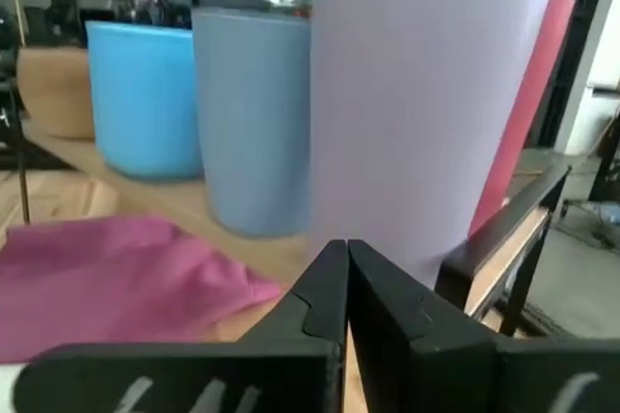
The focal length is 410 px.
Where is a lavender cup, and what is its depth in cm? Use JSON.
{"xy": [418, 97], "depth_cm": 12.7}
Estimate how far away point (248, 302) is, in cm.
39.0
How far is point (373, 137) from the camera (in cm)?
13.6
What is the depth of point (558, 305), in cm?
210.0
